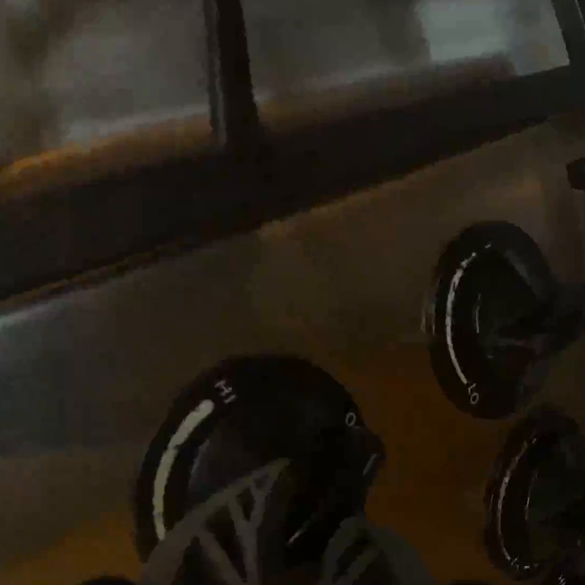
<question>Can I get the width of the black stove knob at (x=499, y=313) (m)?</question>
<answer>roughly 0.041 m</answer>
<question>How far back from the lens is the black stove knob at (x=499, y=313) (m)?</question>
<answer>roughly 0.161 m</answer>
